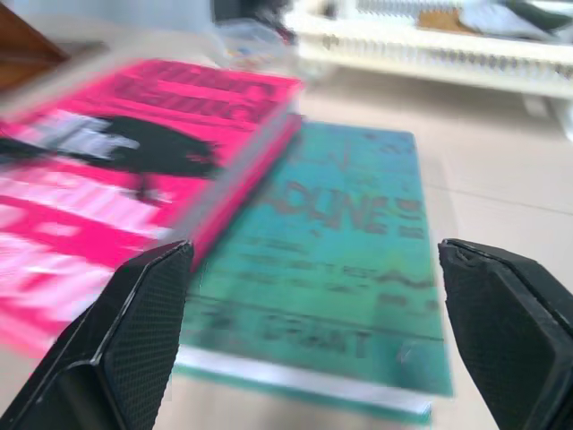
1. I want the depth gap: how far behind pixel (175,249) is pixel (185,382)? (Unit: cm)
Close to 8.0 cm.
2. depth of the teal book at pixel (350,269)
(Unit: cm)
Around 19.1 cm.
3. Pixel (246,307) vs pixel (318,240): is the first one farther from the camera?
nope
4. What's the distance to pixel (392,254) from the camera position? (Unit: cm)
19.9 cm from the camera.
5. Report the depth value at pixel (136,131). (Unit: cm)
It's 20.9 cm away.
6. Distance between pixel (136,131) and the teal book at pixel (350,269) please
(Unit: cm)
Best guess: 14.9 cm.
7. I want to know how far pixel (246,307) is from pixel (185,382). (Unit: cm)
Looks like 4.7 cm.
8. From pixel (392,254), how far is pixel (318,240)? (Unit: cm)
approx 4.3 cm
